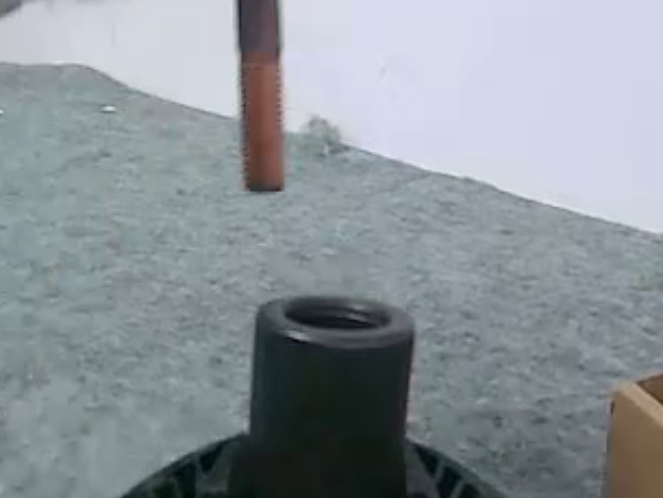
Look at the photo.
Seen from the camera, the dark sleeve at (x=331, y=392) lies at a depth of 11.3 cm.
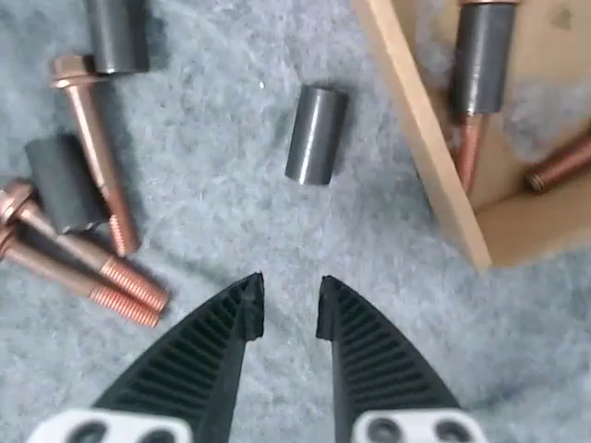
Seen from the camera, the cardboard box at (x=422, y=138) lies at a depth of 13.0 cm.
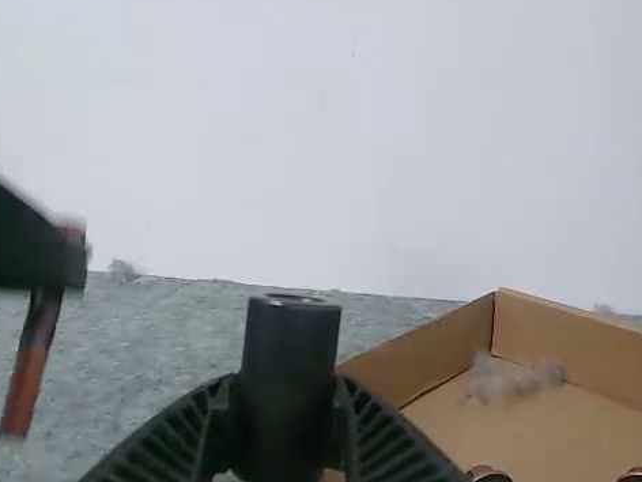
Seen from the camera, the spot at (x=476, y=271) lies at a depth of 42.2 cm.
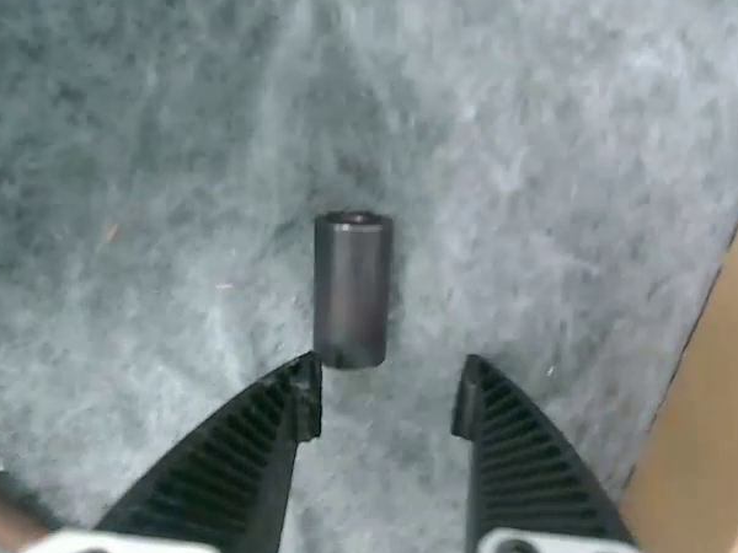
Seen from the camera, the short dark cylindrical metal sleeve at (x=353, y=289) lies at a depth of 13.5 cm.
